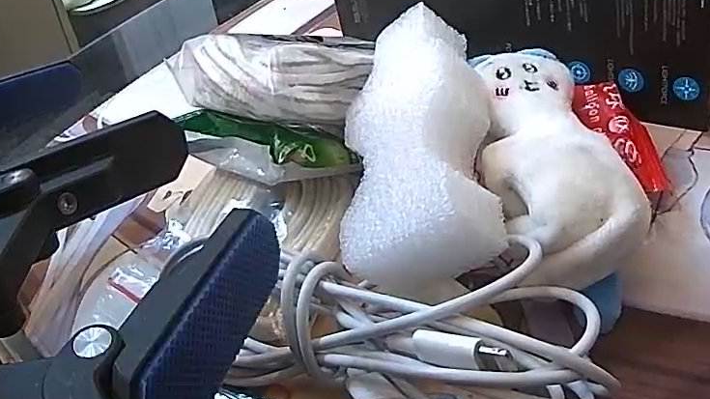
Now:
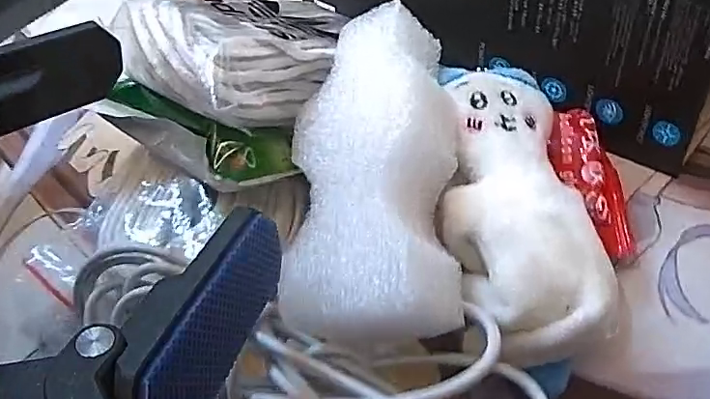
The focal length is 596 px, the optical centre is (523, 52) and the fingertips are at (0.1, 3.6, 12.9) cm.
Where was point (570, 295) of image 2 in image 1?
[602, 208]
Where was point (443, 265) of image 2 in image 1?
[483, 195]
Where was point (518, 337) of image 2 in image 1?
[560, 255]
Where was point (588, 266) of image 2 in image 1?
[616, 180]
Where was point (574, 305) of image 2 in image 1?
[606, 216]
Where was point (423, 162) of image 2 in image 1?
[458, 118]
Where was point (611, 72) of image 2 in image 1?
[624, 42]
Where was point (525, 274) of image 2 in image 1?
[559, 198]
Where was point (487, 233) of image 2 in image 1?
[521, 171]
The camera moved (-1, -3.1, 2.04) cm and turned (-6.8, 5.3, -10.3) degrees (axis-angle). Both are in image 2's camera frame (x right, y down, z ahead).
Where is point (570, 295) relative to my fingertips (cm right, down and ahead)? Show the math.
Same point in image 1: (602, 208)
Lens distortion: significant, but it mostly cancels in the depth
With the camera's turn undone = (602, 208) rotated by (6.8, -5.3, 10.3) degrees = (523, 140)
Disparity in y = 140 - 295 = -155 px
Pixels from centre = 140 - 52 = 88 px
Depth = (focal length * move down - pixels from centre * move ahead) / disparity = (596 * (-3.1) - 88 * 2.04) / (-155) = (-1847.6 - 179.52) / (-155) = -2027.12 / (-155) = 13.1 cm
Right of the camera ~ 1.1 cm
Down from the camera ~ 5.7 cm
From the fingertips = (right, down, depth) - fingertips = (1.1, 5.7, 13.1) - (0.1, 3.6, 12.9) = (1.0, 2.1, 0.2) cm
Is that point where the fingertips would close? no
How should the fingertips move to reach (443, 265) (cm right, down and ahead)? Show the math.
Same point in image 1: (483, 195)
Lens distortion: small
With the camera's turn undone = (483, 195) rotated by (6.8, -5.3, 10.3) degrees = (410, 109)
Disparity in y = 109 - 265 = -156 px
Pixels from centre = 109 - 52 = 57 px
Depth = (focal length * move down - pixels from centre * move ahead) / disparity = (596 * (-3.1) - 57 * 2.04) / (-156) = (-1847.6 - 116.28) / (-156) = -1963.88 / (-156) = 12.6 cm
Right of the camera ~ -1.8 cm
Down from the camera ~ 4.7 cm
From the fingertips = (right, down, depth) - fingertips = (-1.8, 4.7, 12.6) - (0.1, 3.6, 12.9) = (-1.9, 1.1, -0.3) cm
Is that point where the fingertips would close? yes
